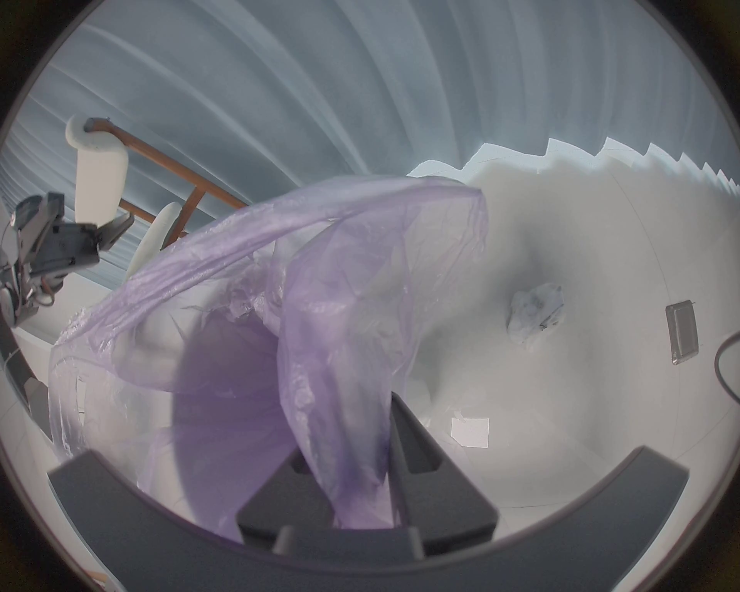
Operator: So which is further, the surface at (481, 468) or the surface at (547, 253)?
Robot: the surface at (547, 253)
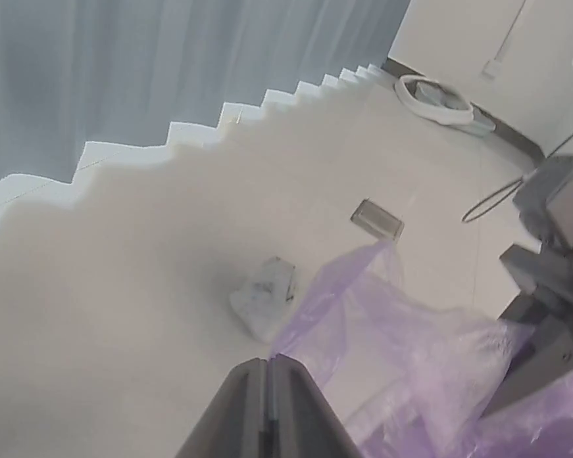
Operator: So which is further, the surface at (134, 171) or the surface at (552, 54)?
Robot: the surface at (552, 54)
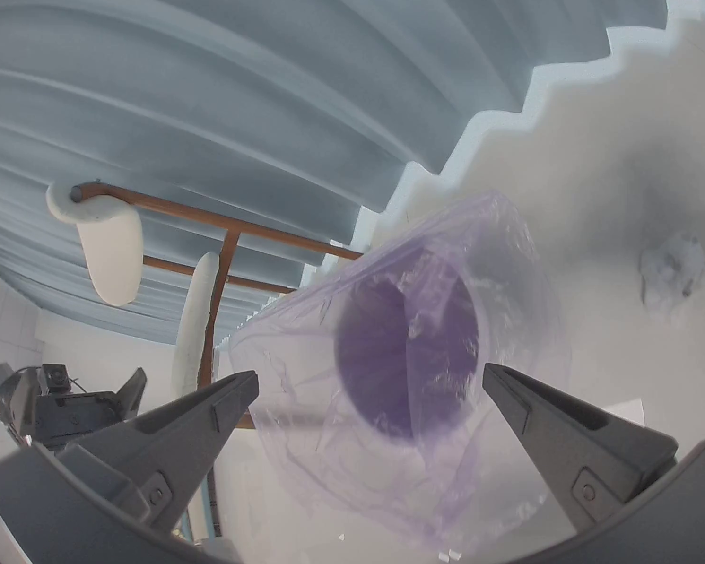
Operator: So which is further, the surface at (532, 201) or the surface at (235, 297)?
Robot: the surface at (235, 297)
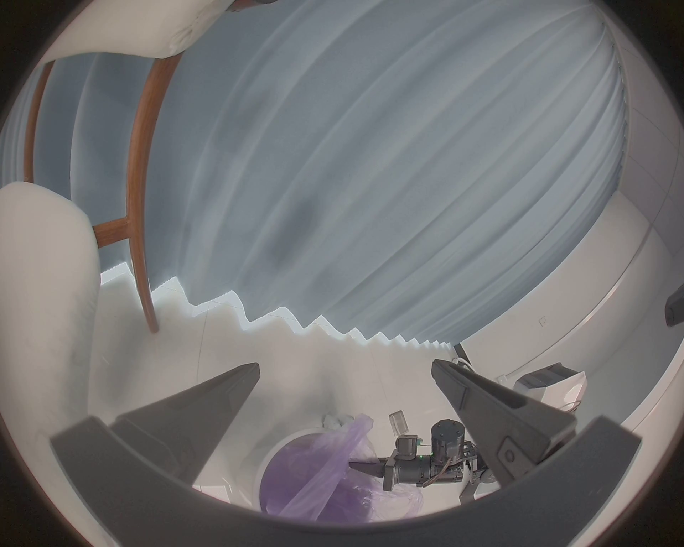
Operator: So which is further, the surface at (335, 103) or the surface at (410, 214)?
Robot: the surface at (410, 214)
